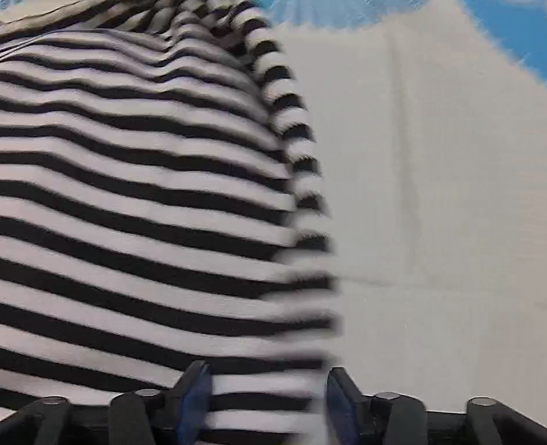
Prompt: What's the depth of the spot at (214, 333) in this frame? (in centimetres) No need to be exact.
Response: I'd estimate 16 centimetres.

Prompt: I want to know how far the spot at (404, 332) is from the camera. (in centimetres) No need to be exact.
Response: It's 19 centimetres away.

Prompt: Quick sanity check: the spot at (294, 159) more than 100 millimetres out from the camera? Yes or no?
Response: yes

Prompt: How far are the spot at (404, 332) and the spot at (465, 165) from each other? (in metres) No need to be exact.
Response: Straight line: 0.12 metres.

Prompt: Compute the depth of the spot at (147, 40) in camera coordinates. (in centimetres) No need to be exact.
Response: Its depth is about 23 centimetres.

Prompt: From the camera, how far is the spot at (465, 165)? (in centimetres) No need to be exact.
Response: The depth is 24 centimetres.

